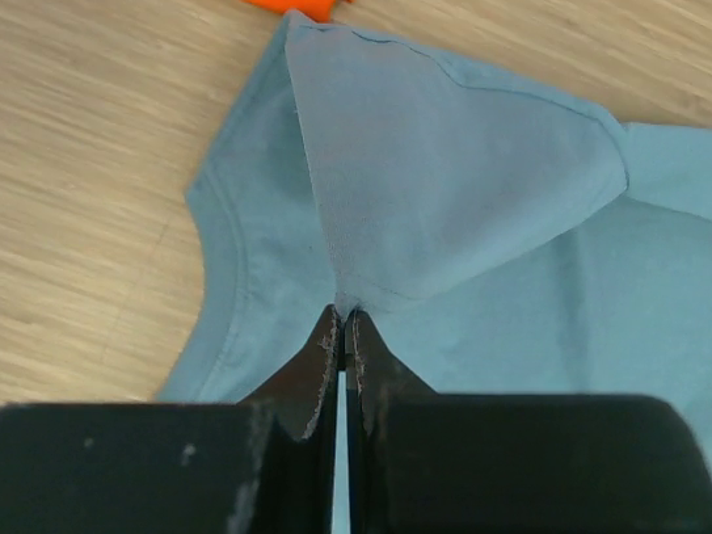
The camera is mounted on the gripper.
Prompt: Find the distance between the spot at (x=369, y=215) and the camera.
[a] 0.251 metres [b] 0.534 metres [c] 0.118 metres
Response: [a]

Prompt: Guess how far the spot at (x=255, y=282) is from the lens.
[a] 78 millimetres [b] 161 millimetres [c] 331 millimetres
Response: [c]

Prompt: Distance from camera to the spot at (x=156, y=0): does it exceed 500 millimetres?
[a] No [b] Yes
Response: [a]

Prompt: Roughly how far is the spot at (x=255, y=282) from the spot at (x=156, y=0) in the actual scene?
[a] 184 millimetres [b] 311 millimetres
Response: [a]

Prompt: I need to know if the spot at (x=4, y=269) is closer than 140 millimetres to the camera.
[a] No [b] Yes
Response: [a]

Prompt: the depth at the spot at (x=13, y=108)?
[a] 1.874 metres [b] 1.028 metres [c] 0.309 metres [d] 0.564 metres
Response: [c]

